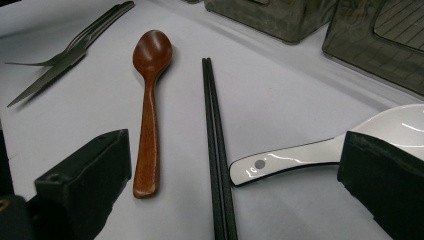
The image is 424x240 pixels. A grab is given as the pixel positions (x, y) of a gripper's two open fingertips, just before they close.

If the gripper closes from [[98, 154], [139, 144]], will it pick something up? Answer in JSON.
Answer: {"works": false, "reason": "misses"}

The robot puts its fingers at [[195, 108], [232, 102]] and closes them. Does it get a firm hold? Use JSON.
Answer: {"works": false, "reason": "misses"}

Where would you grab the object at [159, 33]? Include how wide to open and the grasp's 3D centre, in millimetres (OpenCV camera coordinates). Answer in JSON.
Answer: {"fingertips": [[135, 101], [169, 97]], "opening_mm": 31, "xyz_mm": [-52, -18, 190]}

